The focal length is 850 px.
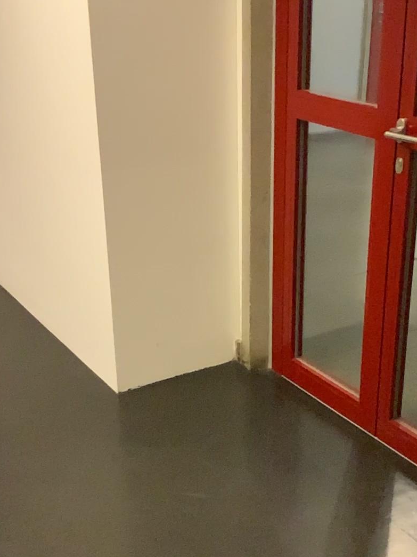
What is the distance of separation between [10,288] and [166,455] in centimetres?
171

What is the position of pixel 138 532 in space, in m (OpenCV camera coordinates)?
(-0.20, 0.72, 2.41)

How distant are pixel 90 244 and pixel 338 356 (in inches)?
45.5

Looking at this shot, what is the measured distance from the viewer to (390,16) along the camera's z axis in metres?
2.35

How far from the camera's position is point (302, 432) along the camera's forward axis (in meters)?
2.90

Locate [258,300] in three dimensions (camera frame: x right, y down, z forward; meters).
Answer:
(0.20, 0.08, 3.29)

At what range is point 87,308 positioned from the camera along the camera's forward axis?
3347 millimetres

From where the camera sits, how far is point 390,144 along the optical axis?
245 centimetres

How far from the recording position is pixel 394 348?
8.87 feet

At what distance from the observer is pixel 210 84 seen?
119 inches

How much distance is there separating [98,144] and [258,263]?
786mm

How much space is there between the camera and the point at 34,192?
349 cm

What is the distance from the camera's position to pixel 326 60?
3.28 m

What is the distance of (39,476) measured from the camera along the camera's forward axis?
2.69 metres

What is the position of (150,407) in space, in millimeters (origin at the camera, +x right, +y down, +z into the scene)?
(-210, 473, 3097)
